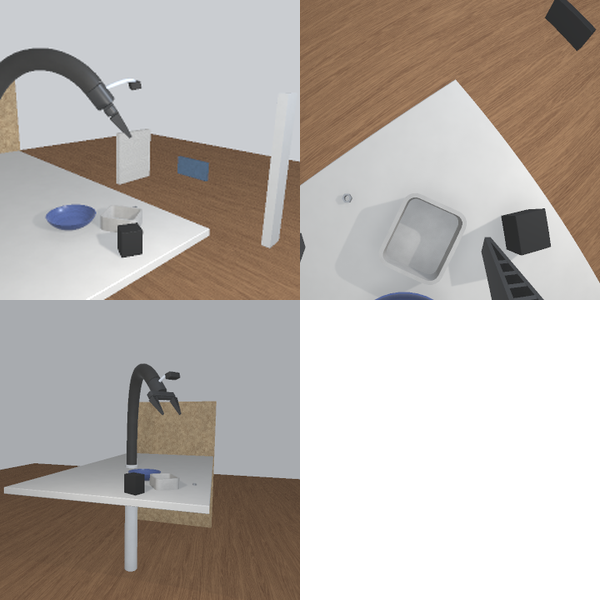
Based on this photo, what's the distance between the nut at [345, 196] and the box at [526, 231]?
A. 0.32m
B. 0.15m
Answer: A. 0.32m
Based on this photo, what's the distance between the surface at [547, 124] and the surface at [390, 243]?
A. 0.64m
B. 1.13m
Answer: B. 1.13m
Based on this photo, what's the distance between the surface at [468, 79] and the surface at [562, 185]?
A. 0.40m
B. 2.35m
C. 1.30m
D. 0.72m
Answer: D. 0.72m
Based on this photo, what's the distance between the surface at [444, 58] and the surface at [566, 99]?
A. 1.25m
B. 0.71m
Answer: B. 0.71m
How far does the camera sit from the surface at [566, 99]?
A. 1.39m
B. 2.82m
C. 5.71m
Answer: A. 1.39m
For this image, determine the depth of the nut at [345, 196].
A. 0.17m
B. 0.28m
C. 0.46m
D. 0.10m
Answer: C. 0.46m
